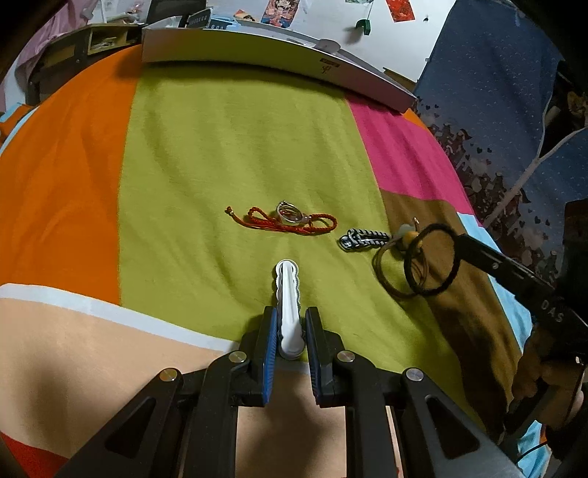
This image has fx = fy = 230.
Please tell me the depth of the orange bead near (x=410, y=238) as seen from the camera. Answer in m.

Depth: 0.179 m.

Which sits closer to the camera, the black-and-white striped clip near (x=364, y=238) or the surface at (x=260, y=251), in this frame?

Should be the surface at (x=260, y=251).

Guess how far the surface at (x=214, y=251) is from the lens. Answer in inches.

About 5.0 in.

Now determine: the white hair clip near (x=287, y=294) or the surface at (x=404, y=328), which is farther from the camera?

The surface at (x=404, y=328), by depth.

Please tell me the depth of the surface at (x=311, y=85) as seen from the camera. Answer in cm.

Depth: 19.0 cm.

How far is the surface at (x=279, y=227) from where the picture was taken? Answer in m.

Approximately 0.155 m.

